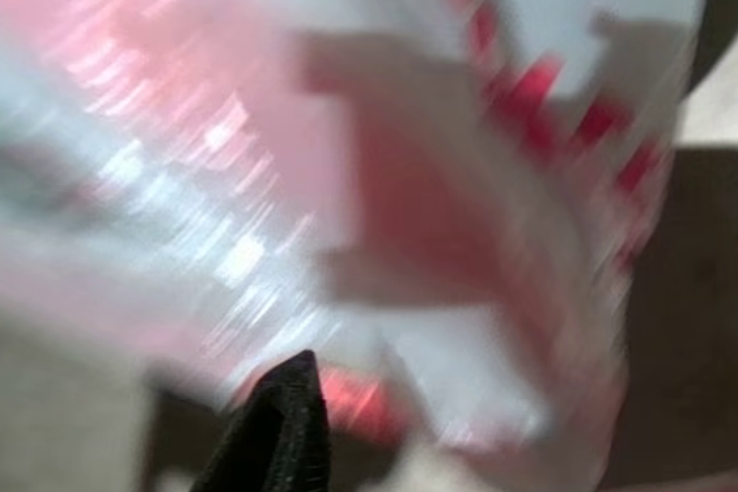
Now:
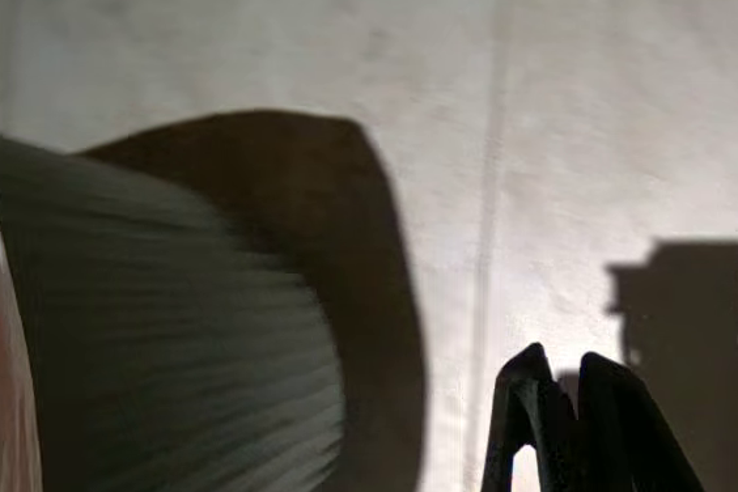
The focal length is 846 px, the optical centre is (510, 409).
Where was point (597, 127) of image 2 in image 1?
out of view
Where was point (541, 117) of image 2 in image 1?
out of view
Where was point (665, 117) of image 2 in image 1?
out of view
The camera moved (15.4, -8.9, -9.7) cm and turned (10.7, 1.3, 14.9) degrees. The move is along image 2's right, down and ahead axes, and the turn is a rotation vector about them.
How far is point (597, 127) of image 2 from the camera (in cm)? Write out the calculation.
Match in image 1: out of view, so can't triangulate
Estimated depth ≈ 44.2 cm
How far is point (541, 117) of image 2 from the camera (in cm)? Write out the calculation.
Match in image 1: out of view, so can't triangulate
Estimated depth ≈ 44.8 cm
